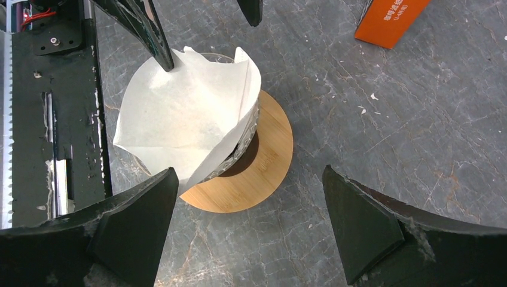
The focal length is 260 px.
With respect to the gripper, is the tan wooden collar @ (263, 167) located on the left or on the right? right
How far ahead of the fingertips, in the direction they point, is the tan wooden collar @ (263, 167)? roughly 4.3 cm
